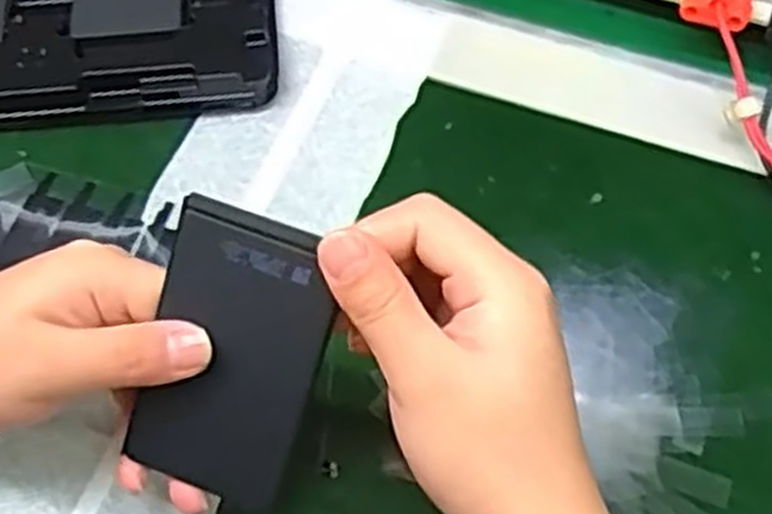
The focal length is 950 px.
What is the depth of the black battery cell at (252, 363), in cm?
29.4
